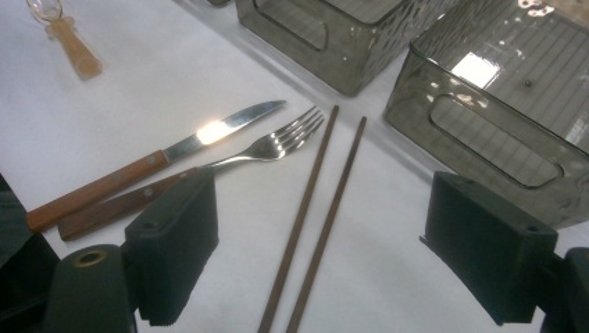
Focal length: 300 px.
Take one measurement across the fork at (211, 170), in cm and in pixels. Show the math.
Real size ≈ 20.7 cm
Opposite edges: (62, 237), (323, 120)
Size in the image = √((323 - 62)² + (237 - 120)²) = 286 px
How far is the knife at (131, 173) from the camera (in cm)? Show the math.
Real size ≈ 20.2 cm
Opposite edges: (28, 225), (279, 100)
Size in the image = √((279 - 28)² + (225 - 100)²) = 280 px
Depth = focal length · real size / size in the image = 300 · 20.2 / 280 = 21.6 cm
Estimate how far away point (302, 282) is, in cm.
19.9
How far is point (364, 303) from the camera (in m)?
0.194
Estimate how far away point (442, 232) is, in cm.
9.1
